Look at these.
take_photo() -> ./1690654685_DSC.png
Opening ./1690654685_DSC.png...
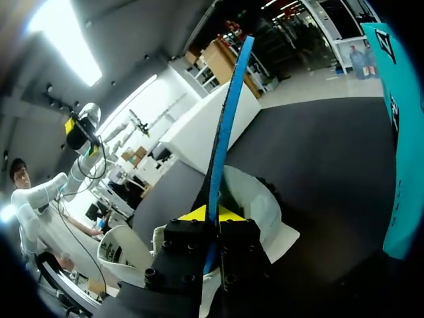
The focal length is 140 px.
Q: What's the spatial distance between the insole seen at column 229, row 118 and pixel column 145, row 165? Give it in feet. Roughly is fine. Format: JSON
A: {"value_ft": 13}
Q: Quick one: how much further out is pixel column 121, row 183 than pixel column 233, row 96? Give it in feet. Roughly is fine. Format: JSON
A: {"value_ft": 12}
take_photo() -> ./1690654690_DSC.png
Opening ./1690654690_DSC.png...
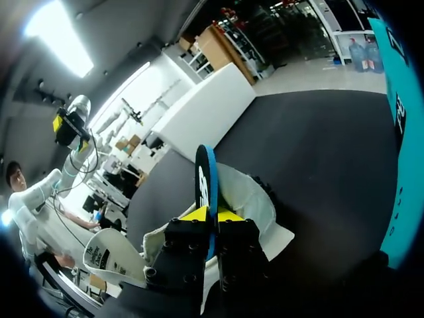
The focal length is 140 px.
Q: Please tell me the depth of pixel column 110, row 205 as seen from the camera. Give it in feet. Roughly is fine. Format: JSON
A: {"value_ft": 6}
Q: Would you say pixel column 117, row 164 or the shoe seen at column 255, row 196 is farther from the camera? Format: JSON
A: {"value": "pixel column 117, row 164"}
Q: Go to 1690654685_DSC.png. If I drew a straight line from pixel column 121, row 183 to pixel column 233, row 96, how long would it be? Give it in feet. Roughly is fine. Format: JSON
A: {"value_ft": 15}
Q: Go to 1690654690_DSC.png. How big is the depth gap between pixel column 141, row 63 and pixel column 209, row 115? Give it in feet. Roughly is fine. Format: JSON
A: {"value_ft": 11}
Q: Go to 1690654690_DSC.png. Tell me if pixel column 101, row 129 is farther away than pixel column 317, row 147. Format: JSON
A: {"value": true}
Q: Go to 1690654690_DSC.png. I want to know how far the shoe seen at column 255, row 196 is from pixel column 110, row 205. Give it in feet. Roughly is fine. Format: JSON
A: {"value_ft": 9}
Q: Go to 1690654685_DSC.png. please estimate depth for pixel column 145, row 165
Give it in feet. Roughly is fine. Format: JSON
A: {"value_ft": 11}
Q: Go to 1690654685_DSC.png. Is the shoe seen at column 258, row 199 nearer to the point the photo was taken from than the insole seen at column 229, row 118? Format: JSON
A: {"value": false}
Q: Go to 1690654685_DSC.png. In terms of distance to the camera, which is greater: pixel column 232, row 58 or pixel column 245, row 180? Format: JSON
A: {"value": "pixel column 232, row 58"}
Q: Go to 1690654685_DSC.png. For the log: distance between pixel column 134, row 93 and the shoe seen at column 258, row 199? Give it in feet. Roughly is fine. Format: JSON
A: {"value_ft": 17}
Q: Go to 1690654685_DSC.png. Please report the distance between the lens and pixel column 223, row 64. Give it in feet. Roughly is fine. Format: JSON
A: {"value_ft": 9}
